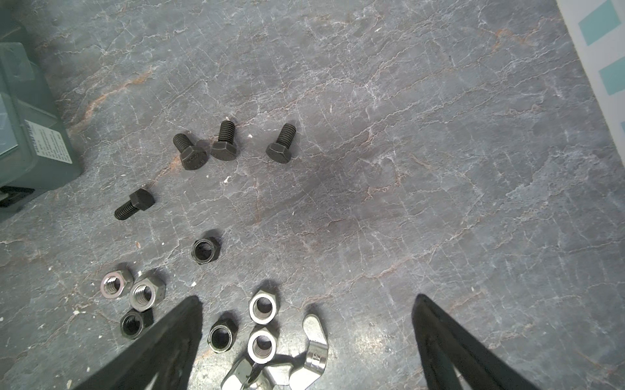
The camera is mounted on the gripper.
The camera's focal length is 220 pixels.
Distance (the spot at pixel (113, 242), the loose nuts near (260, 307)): 0.154 m
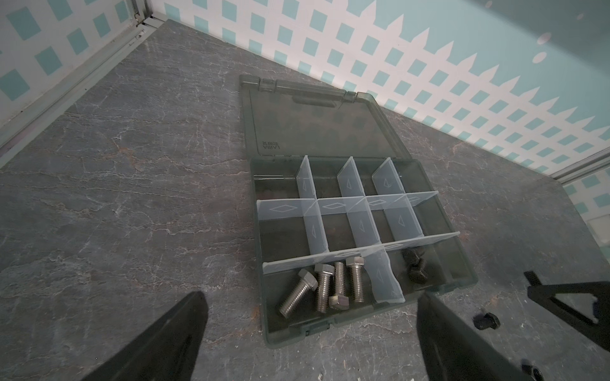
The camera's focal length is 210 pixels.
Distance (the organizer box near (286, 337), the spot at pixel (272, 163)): 0.190 m
